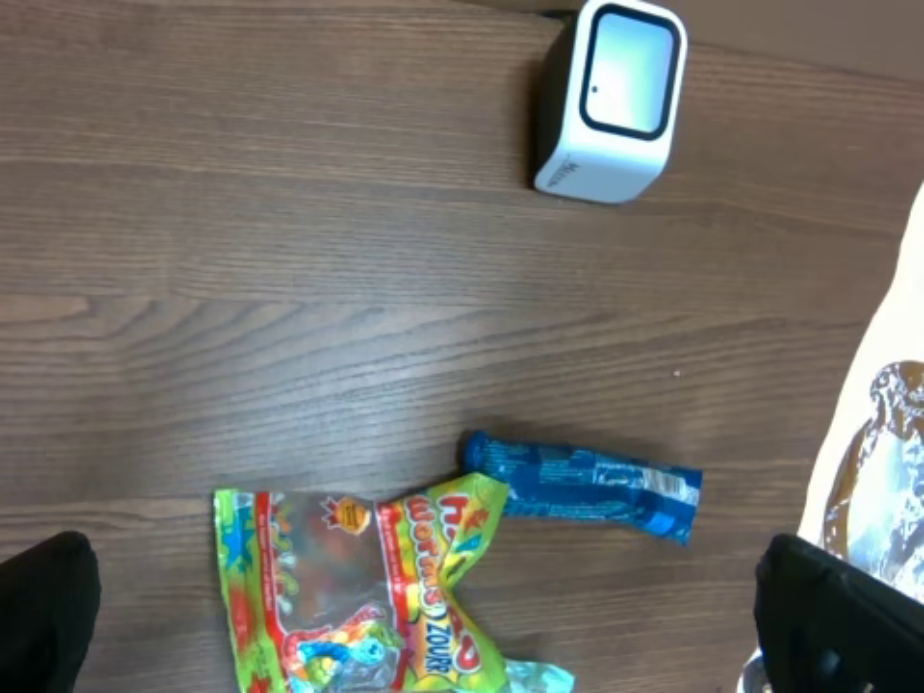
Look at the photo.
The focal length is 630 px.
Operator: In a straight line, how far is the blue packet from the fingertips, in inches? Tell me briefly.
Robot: Around 13.6 in to the blue packet.
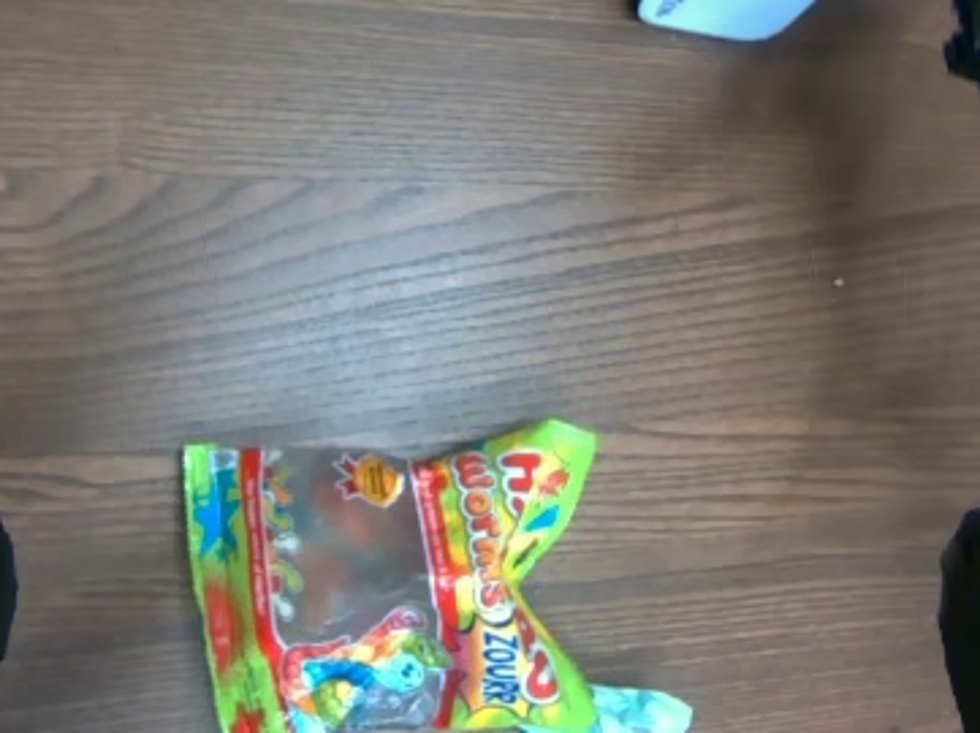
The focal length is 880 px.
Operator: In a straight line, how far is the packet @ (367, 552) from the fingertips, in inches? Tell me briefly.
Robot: Around 11.0 in to the packet @ (367, 552).
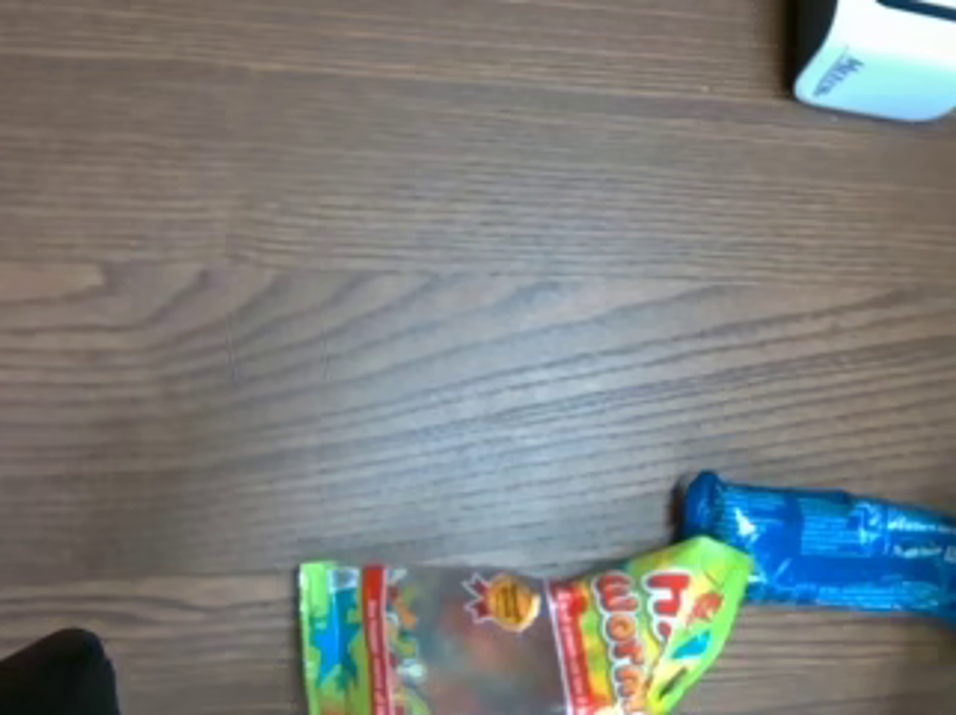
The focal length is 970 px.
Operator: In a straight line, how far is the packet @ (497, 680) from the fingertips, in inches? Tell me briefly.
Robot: Around 11.3 in to the packet @ (497, 680).
